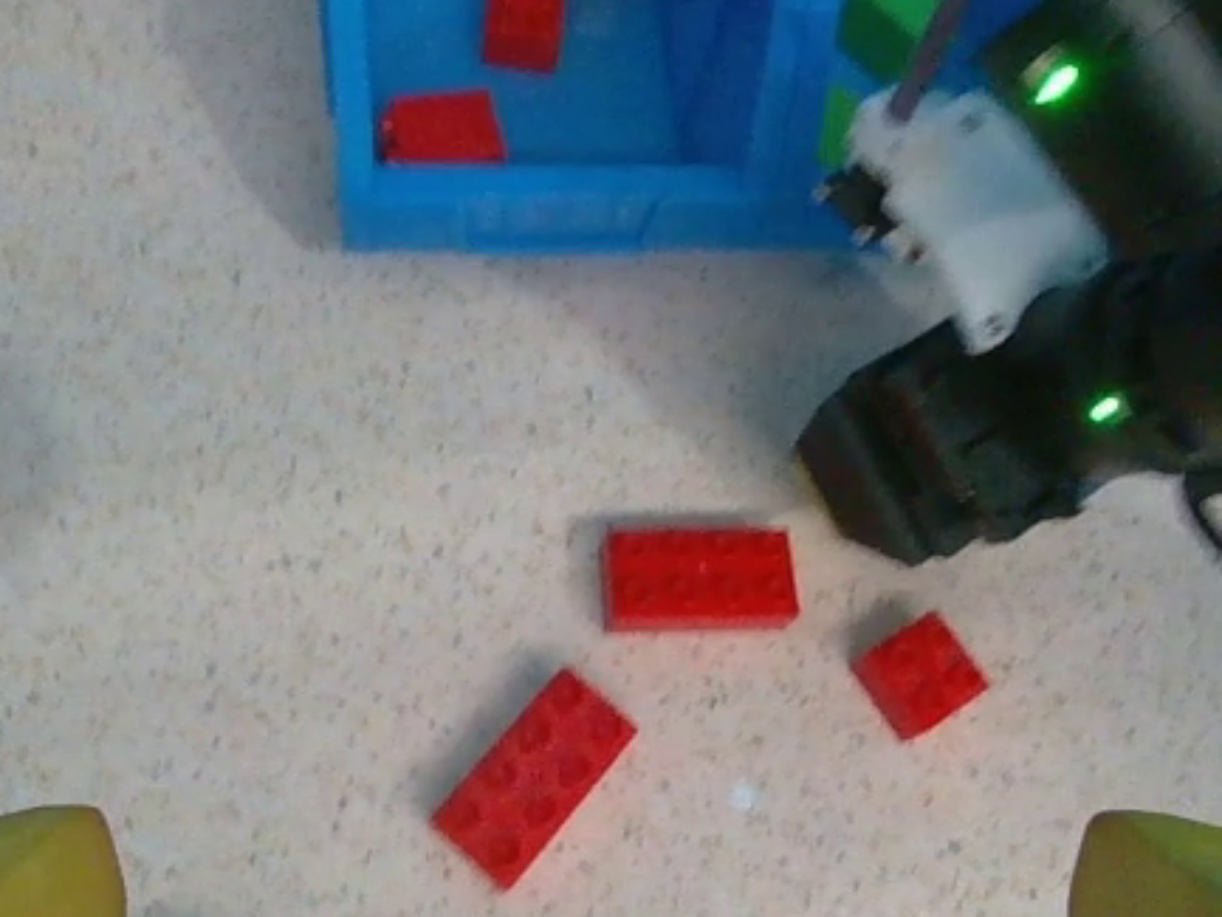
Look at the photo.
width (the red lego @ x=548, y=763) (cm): 3
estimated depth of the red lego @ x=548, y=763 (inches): 13
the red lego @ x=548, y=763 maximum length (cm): 6
